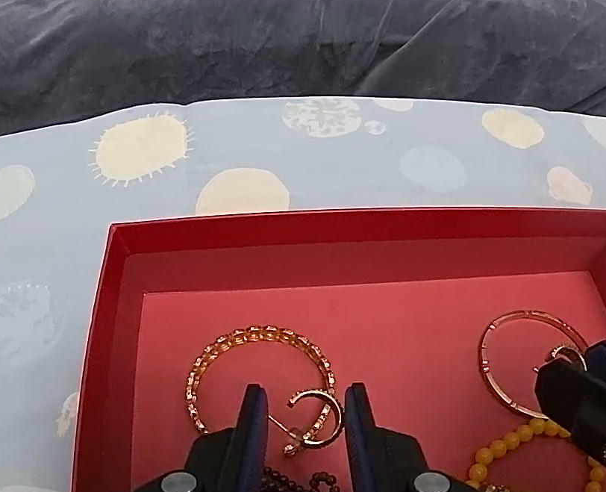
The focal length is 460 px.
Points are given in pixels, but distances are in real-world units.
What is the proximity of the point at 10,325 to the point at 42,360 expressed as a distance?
30mm

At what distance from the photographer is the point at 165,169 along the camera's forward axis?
0.26 m

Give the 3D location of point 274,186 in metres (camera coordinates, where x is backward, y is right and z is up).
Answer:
(-0.250, -0.016, 0.033)

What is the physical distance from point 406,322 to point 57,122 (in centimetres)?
67.5

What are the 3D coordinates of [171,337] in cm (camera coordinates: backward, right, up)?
(-19.0, -5.7, -3.9)

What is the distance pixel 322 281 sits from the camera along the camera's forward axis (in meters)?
0.21

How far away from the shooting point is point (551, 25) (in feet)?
2.15

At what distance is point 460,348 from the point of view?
191 millimetres

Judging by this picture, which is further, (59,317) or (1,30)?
(1,30)

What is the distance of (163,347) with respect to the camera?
0.613ft

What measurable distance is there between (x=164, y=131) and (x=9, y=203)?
0.11 meters

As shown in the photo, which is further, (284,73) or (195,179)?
(284,73)

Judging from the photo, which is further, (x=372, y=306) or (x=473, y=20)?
(x=473, y=20)

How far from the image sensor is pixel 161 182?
0.25 meters

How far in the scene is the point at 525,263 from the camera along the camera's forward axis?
0.21m

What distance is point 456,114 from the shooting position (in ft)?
0.99

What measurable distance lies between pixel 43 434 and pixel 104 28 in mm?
612

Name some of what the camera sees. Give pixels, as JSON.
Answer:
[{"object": "wide amber-stone bangle", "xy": [259, 375]}, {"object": "small gold open hoop earring", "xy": [322, 425]}]
